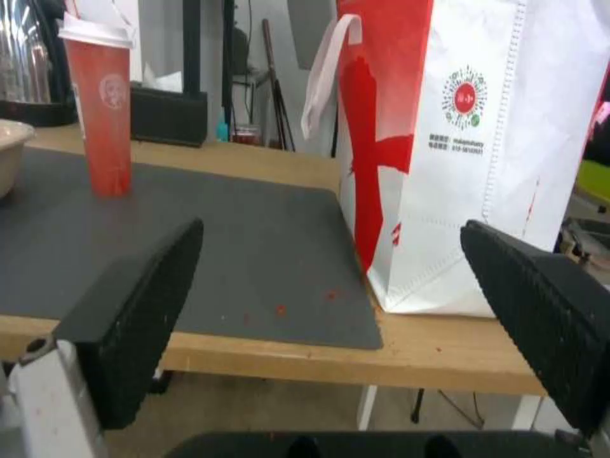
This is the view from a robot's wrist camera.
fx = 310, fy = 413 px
I'd like the distance from the camera to the spot at pixel (x=326, y=229). I need it in millimetres. Tell me briefly. I'd estimate 529 mm.
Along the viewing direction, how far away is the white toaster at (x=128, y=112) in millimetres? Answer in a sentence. I'd need a view that shows the white toaster, and this one doesn't.
Please determine how far apart the spot at pixel (x=148, y=290) and the spot at pixel (x=379, y=142) are. I need it in millimetres. Tell me briefly. I get 307 mm.
Find which of the spot at pixel (x=159, y=126) and the takeout bag at (x=483, y=159) lies farther from the camera. Tell me briefly. Looks like the spot at pixel (x=159, y=126).
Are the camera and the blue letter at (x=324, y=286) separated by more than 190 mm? There isn't a blue letter in this view.
